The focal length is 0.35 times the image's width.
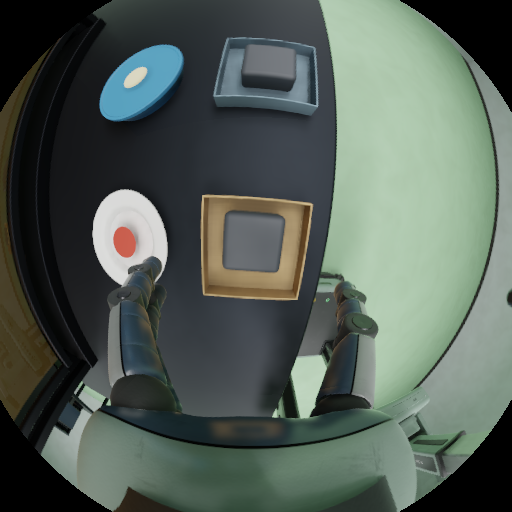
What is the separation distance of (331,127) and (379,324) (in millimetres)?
1750

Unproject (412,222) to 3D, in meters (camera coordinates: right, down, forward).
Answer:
(1.259, -0.270, 1.011)

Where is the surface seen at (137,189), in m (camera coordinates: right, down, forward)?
(-0.202, -0.114, 0.240)

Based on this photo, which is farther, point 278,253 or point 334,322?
point 334,322

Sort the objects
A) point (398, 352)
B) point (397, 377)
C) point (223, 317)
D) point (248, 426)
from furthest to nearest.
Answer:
point (397, 377) → point (398, 352) → point (223, 317) → point (248, 426)

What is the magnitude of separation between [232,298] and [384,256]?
1.284m

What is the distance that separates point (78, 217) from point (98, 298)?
201 mm

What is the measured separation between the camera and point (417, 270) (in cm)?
115.1

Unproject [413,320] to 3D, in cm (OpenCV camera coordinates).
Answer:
(180.8, 74.0, 136.0)

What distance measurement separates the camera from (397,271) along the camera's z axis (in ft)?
3.740

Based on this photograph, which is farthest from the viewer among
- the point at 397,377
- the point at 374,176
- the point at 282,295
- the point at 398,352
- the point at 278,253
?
the point at 397,377

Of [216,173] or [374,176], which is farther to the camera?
[374,176]

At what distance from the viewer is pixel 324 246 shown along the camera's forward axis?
0.925 feet

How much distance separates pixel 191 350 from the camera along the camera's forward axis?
13.83 inches

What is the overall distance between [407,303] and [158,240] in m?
2.015

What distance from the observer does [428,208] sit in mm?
971

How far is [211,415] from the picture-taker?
49.0cm

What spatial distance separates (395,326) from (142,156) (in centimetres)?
220.7

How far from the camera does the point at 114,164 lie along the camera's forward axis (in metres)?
0.220

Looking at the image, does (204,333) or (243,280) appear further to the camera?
(204,333)

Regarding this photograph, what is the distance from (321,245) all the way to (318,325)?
2.685 feet

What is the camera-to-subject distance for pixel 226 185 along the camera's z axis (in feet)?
0.811

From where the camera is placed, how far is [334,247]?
106.0 centimetres
